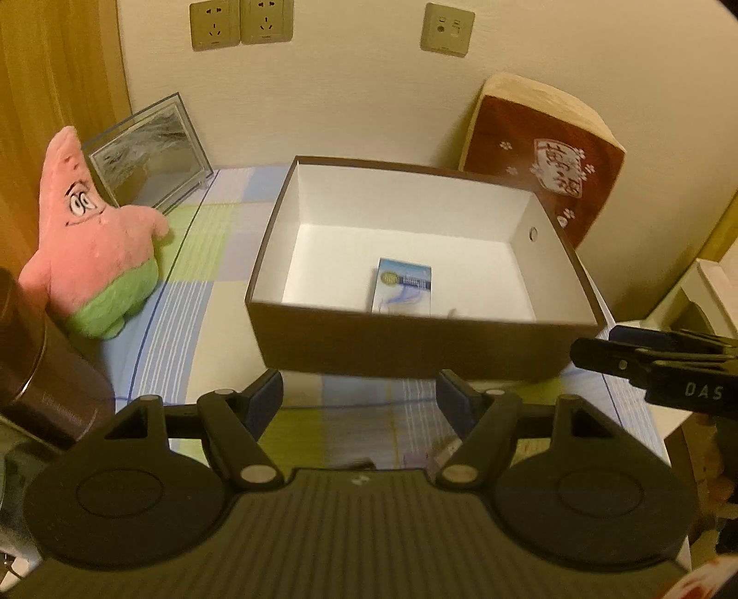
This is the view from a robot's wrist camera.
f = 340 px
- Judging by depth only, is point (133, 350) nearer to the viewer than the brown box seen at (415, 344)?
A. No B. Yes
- A
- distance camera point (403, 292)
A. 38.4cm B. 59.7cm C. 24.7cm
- A
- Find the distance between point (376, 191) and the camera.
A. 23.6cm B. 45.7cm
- B
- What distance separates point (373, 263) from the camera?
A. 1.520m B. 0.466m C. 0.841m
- B
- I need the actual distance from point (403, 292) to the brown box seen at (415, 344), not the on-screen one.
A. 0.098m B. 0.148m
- A
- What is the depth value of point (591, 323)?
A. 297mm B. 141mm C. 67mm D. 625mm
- A
